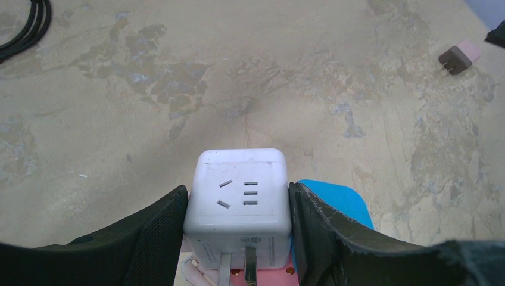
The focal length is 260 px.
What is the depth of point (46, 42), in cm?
33.1
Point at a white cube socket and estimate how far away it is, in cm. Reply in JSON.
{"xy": [237, 213], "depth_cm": 13.1}
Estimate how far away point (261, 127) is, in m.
0.345
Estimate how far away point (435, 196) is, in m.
0.358
